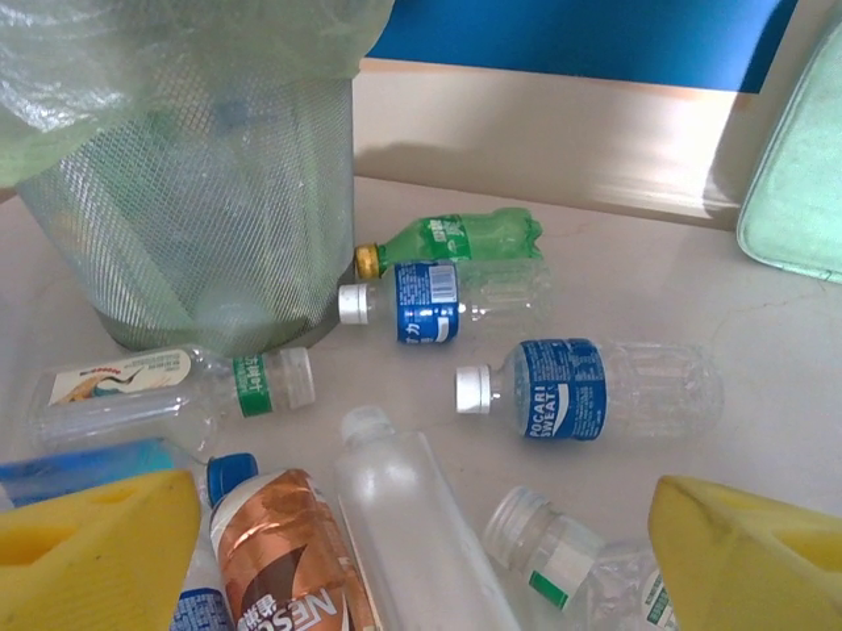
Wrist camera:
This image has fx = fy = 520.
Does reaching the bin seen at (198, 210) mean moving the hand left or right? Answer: left
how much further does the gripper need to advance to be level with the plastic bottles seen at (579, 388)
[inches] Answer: around 7.3 in
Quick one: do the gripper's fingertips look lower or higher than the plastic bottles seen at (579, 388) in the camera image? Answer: lower
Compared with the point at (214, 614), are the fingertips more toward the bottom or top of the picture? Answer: top
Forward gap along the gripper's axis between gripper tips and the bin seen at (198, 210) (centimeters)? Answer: around 21.8 cm
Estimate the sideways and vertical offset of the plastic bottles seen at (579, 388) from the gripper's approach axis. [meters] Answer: 0.092 m to the right and 0.104 m down
